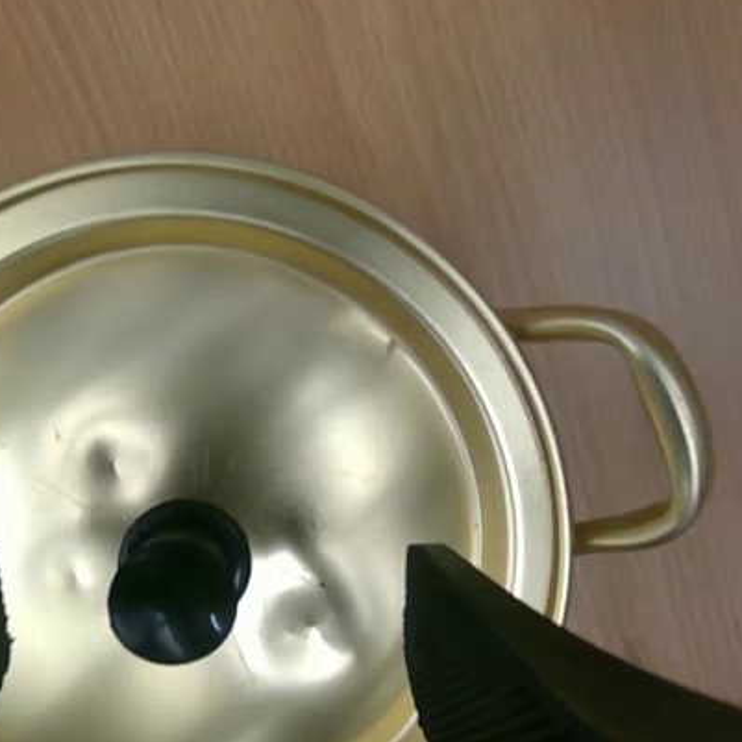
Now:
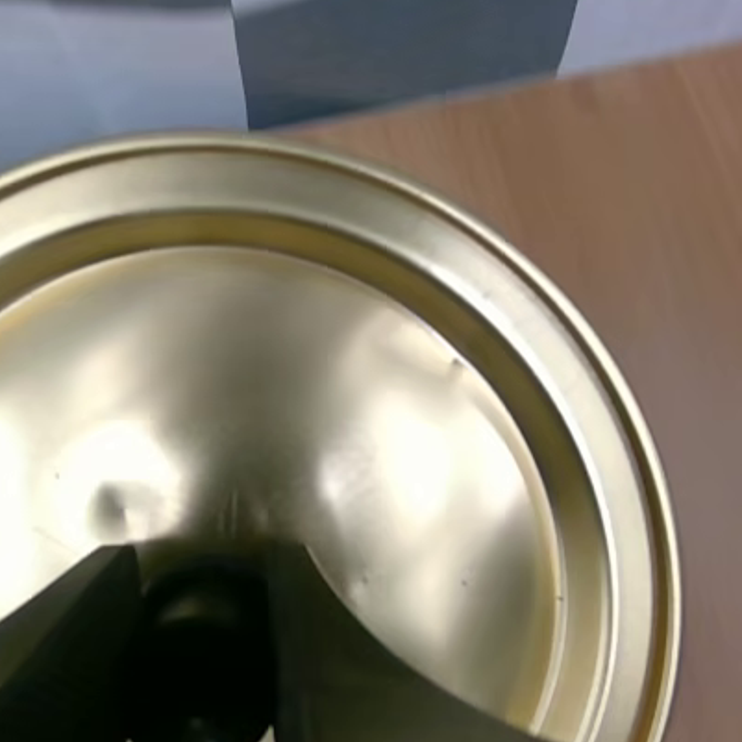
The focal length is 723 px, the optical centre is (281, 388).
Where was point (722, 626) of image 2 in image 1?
out of view
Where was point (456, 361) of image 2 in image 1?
moved
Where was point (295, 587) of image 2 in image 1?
on the gripper
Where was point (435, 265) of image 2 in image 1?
moved
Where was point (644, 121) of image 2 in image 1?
out of view
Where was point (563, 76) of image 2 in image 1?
out of view
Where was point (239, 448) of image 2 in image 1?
moved
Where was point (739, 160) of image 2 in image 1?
out of view
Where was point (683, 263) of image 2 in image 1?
out of view
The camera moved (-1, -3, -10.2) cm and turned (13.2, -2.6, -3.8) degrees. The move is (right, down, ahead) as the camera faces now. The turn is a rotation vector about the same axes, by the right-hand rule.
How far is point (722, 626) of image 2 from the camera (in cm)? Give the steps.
Same point in image 1: out of view, so can't triangulate
Depth by eye ≈ 31.4 cm
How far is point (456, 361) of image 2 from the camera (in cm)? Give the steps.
Same point in image 1: it moved, so can't triangulate
Depth by eye ≈ 14.2 cm
